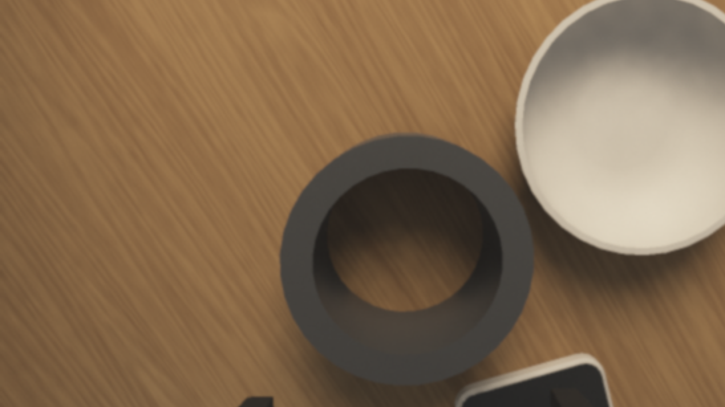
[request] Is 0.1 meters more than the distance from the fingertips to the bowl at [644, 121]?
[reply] no
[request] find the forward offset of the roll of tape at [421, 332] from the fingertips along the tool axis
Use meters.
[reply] 0.103 meters
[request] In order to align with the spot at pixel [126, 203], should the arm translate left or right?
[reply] left
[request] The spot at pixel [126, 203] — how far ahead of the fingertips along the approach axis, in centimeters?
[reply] 12.7 centimeters
